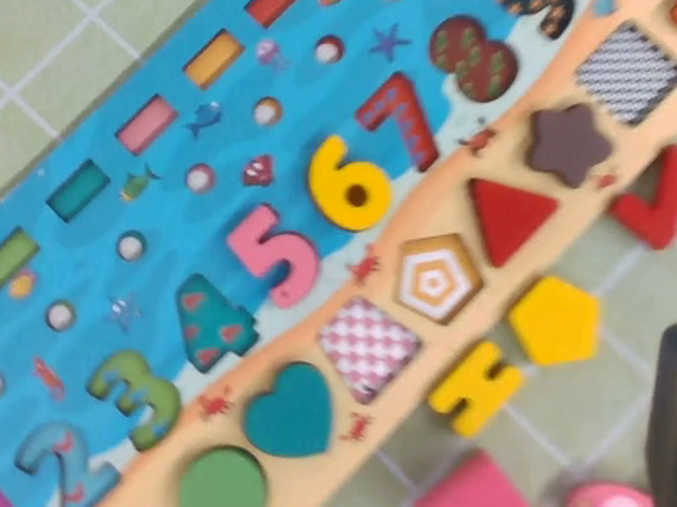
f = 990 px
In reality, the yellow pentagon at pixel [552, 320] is 3.7 centimetres wide.
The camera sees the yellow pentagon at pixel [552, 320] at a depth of 40.4 centimetres.
